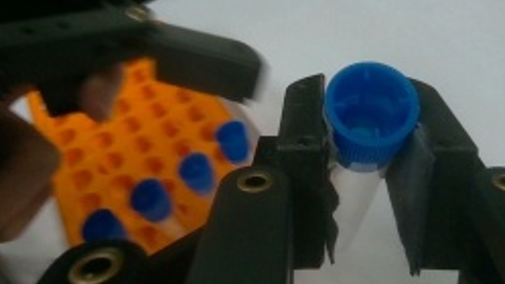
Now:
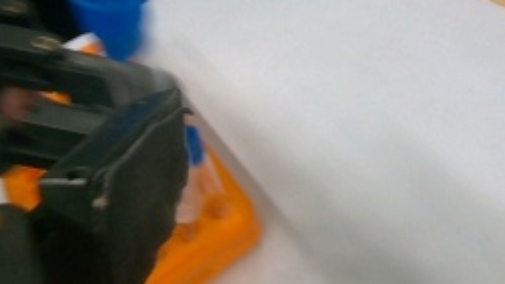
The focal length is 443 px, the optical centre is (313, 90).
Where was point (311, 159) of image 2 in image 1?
hidden
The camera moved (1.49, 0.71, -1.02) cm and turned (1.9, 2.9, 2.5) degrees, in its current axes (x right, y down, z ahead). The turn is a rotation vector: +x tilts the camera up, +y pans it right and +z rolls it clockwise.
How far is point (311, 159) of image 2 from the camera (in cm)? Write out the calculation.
In image 1: hidden, so can't triangulate
Depth by eye ~ 34.2 cm
